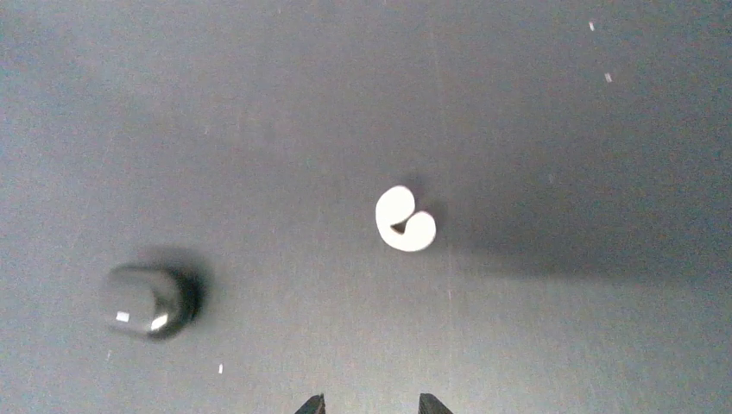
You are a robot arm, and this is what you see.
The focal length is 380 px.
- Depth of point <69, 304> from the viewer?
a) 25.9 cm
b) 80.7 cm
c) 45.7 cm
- a)
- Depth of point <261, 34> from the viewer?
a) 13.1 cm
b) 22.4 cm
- b)
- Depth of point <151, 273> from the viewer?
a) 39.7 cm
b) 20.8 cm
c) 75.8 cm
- b)
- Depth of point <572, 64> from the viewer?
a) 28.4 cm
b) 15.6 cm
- b)
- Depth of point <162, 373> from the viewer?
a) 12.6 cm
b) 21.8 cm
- b)
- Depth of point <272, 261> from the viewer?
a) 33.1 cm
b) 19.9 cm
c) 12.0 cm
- b)
